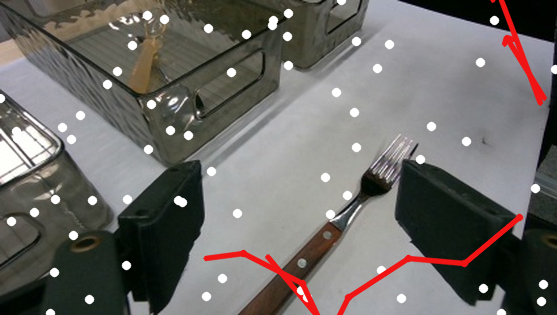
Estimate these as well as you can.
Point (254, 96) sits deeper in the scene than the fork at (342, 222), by 6.6 centimeters.
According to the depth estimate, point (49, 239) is 16.5 centimeters from the camera.
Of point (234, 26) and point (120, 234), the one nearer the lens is point (120, 234).
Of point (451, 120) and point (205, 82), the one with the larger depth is point (451, 120).
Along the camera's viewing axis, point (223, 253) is 19.3 centimeters out.
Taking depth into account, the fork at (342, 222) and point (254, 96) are 14.3 centimeters apart.
